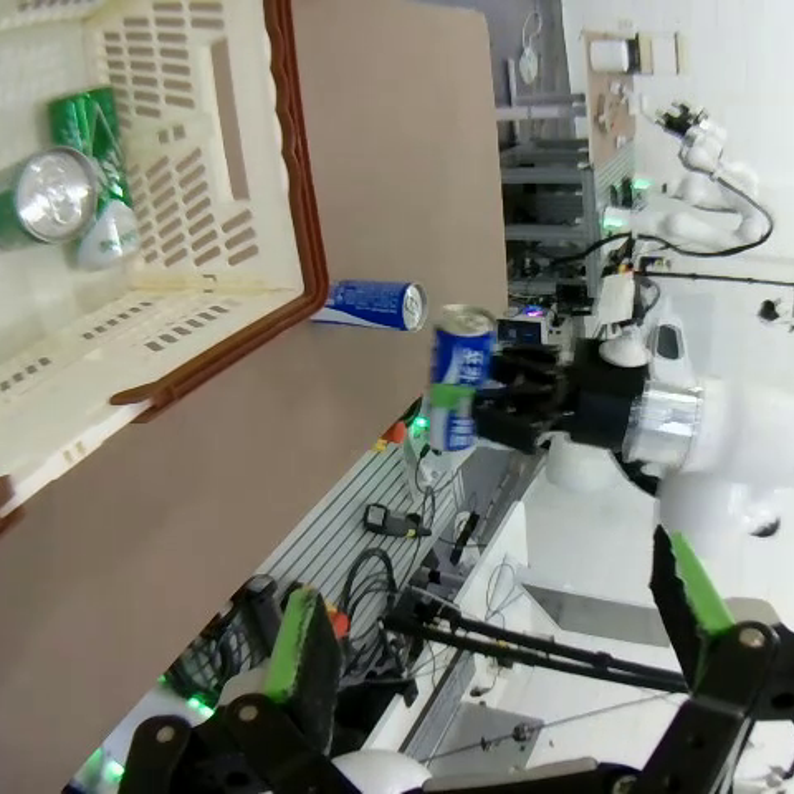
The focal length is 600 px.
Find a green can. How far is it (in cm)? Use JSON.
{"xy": [83, 119], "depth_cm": 31.9}
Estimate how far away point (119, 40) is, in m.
0.325
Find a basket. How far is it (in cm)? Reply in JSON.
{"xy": [53, 354], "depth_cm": 33.5}
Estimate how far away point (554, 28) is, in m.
3.864
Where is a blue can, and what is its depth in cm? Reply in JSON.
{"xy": [369, 305], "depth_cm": 62.0}
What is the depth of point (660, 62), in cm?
236.5
